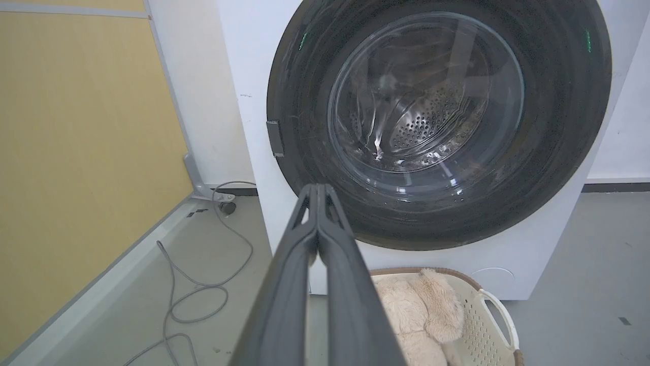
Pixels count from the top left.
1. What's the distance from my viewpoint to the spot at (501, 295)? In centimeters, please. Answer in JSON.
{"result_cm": 57.2}
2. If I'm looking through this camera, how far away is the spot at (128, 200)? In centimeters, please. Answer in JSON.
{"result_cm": 80.0}
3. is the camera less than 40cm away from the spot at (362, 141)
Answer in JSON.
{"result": false}
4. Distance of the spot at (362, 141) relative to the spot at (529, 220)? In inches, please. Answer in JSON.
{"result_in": 14.1}
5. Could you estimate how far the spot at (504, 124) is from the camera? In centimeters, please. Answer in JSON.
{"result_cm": 40.3}
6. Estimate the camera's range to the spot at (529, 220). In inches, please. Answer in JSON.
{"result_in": 18.3}
